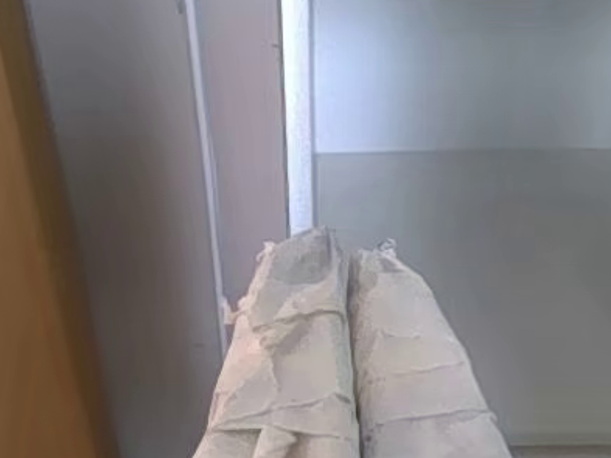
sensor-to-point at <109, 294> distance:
64.4 centimetres
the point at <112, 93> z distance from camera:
53.1 centimetres
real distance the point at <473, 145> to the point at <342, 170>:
17.1 centimetres
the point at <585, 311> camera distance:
104.1 centimetres
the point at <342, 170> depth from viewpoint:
124.0 centimetres
